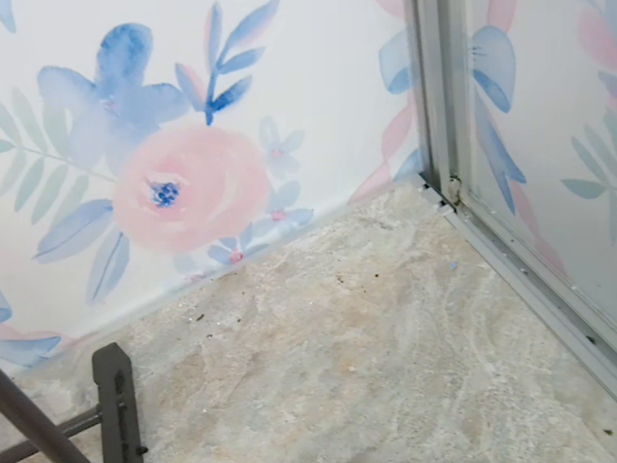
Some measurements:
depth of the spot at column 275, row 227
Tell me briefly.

Close to 56.2cm.

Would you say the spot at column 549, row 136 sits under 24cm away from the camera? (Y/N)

N

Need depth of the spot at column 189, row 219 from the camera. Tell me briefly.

52.2cm, roughly.

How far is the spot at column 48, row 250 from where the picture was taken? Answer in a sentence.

It's about 48.1cm away.

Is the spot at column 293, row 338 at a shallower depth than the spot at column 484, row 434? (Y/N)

N

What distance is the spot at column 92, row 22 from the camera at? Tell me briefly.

Depth: 41.2cm.

